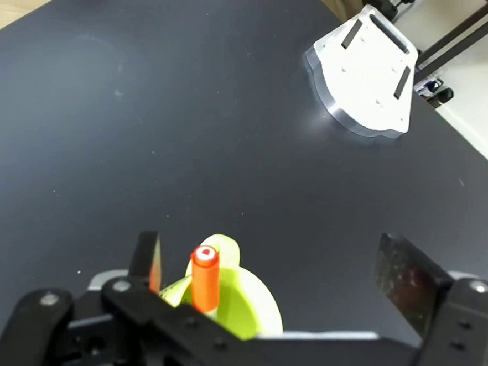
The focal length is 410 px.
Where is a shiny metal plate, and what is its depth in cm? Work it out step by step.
Location: (365, 72)
Edges: (336, 28), (407, 131)
Size in pixels = sqrt((407 - 336)^2 + (131 - 28)^2) = 125 px
Real size: about 19.1 cm
Distance from the camera = focal length * real size / size in pixels = 410 * 19.1 / 125 = 62.6 cm
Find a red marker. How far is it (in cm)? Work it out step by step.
Location: (205, 282)
Edges: (191, 280), (219, 280)
Size in pixels = 219 - 191 = 28 px
Real size: about 1.8 cm
Distance from the camera = focal length * real size / size in pixels = 410 * 1.8 / 28 = 26.4 cm
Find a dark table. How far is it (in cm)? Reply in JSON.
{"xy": [226, 149], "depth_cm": 46.1}
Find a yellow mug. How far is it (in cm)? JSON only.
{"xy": [264, 301], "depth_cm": 29.4}
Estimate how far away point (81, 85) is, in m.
0.410
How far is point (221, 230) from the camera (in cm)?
41.7
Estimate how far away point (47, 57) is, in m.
0.405
